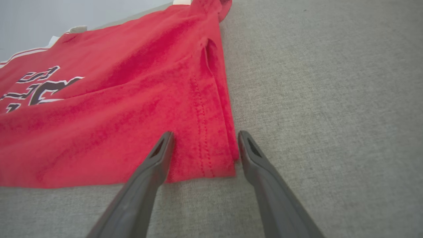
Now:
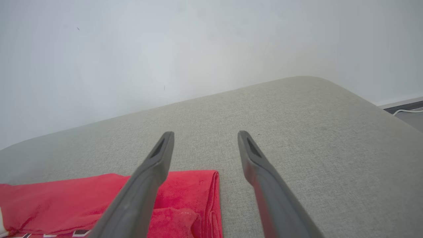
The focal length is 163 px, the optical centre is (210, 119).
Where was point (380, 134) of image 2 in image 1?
out of view
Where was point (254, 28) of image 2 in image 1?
out of view
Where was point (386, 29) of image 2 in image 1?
out of view
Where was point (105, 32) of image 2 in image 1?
out of view
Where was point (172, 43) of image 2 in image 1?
out of view
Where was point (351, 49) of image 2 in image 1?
out of view
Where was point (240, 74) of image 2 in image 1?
out of view
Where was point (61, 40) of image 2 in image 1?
out of view
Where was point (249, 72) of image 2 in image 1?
out of view
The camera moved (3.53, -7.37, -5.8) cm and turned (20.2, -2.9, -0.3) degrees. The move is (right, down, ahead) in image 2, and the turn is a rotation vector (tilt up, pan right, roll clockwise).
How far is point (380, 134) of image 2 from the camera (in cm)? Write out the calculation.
In image 1: out of view, so can't triangulate
Depth by eye ≈ 20.2 cm
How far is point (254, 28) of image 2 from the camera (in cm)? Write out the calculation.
In image 1: out of view, so can't triangulate
Depth by eye ≈ 46.5 cm
